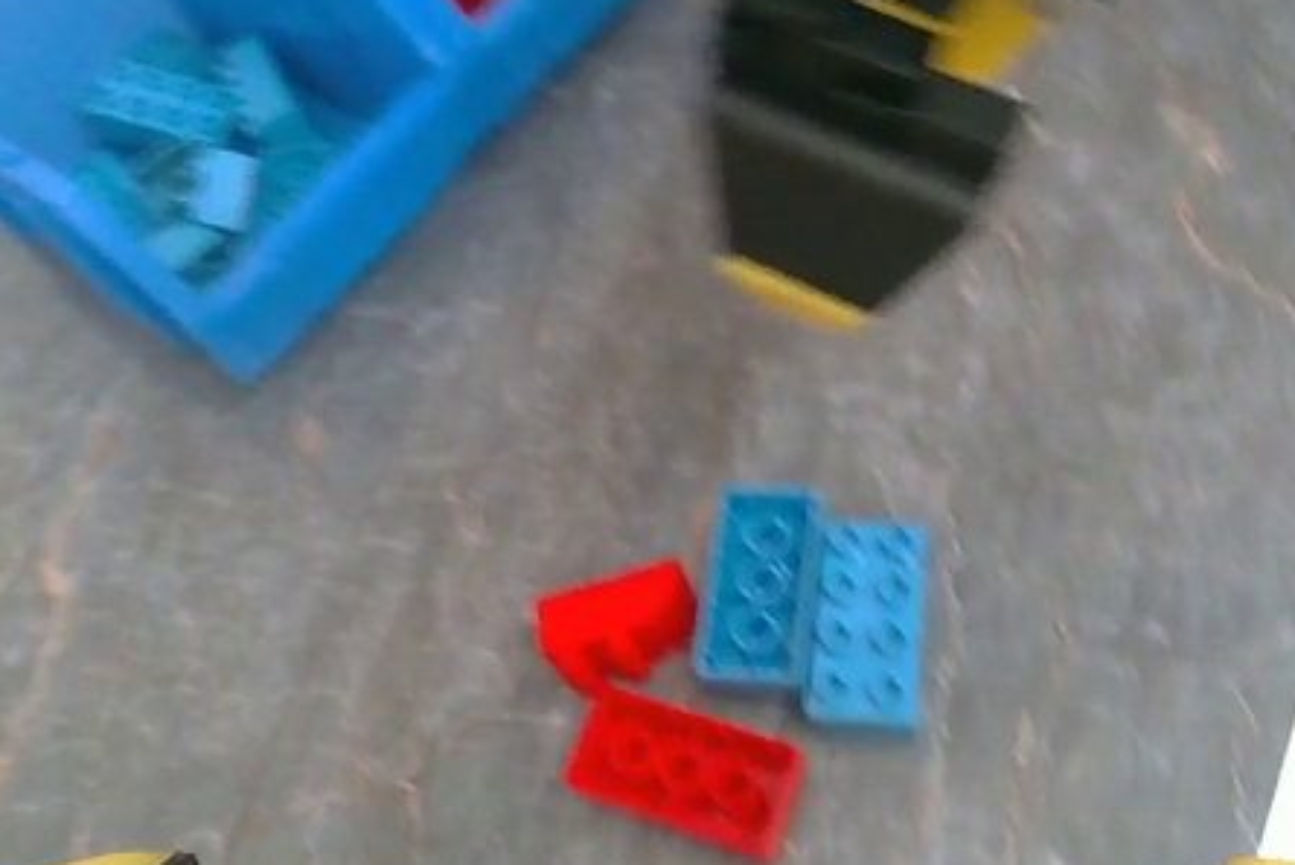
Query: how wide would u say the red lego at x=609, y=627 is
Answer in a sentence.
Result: The real width of the red lego at x=609, y=627 is roughly 0.033m.
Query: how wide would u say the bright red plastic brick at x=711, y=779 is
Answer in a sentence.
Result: The real width of the bright red plastic brick at x=711, y=779 is roughly 0.032m.
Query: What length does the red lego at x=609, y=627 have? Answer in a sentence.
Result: Lengthwise, the red lego at x=609, y=627 comes in at around 0.049m.
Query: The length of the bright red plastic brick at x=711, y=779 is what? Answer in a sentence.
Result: In real life, the bright red plastic brick at x=711, y=779 is about 0.066m long.
